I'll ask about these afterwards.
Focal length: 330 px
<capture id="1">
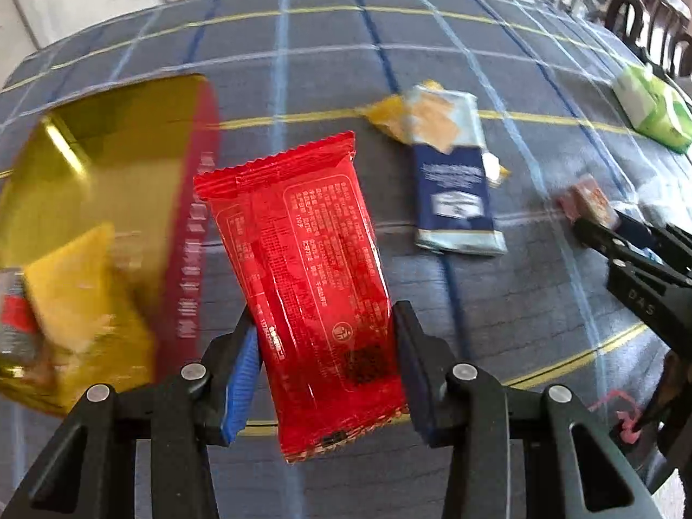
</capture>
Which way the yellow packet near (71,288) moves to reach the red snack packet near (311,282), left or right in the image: right.
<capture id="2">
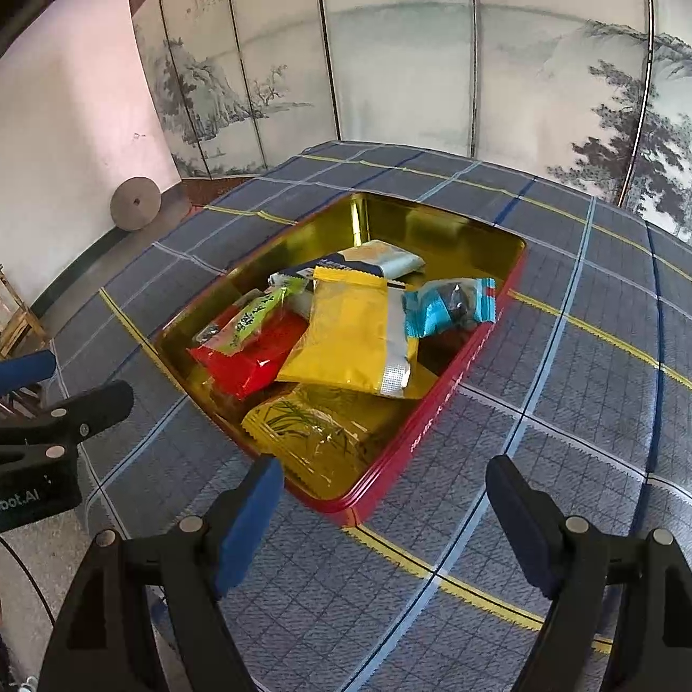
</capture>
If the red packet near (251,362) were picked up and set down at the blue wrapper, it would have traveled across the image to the right.
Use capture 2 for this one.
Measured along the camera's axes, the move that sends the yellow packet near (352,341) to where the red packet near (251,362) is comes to 5.8 centimetres left, 1.0 centimetres down and 1.1 centimetres forward.
